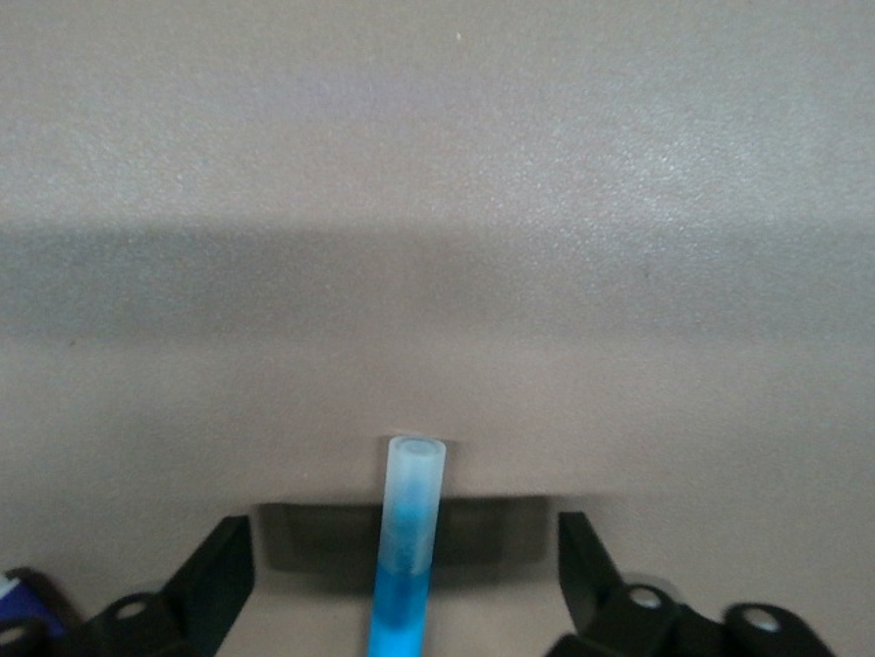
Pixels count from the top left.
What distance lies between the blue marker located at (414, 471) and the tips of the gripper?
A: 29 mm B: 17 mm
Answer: A
